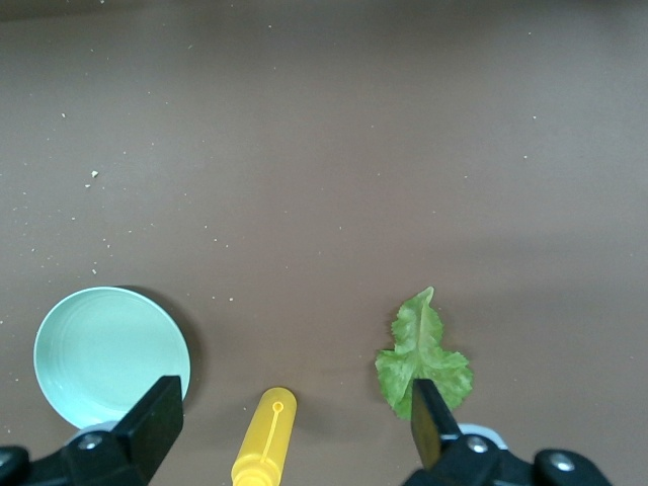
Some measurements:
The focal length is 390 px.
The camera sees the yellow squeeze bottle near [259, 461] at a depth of 14.5 in.
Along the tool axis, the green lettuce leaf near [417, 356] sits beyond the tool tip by 12.0 in.
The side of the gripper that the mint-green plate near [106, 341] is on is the left.
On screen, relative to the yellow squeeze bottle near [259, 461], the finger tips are higher.
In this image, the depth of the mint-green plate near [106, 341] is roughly 19.6 in.
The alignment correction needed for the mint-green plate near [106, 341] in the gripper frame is 10.6 in left and 4.0 in down.
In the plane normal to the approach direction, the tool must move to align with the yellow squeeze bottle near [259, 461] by 2.0 in left and 6.6 in down.
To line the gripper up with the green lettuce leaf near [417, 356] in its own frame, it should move 4.9 in right and 4.5 in down.
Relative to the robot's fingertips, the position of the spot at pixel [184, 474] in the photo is lower.
